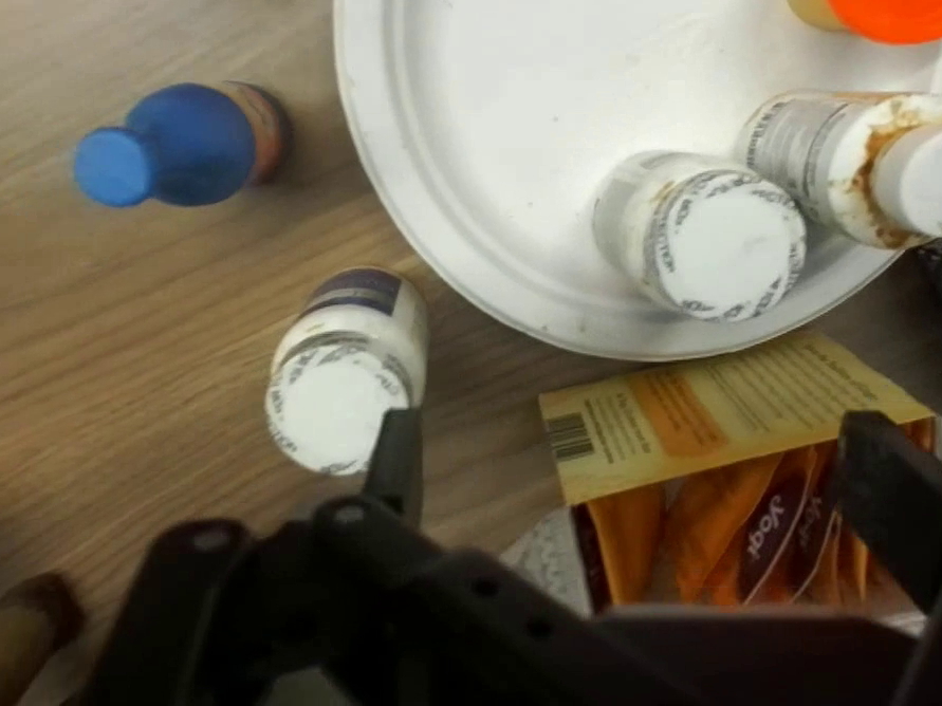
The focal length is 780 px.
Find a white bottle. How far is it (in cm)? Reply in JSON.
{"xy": [892, 173], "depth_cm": 18.7}
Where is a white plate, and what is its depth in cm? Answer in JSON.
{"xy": [540, 59], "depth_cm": 26.2}
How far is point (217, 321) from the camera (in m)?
0.287
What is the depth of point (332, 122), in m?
0.267
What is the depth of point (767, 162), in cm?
24.5
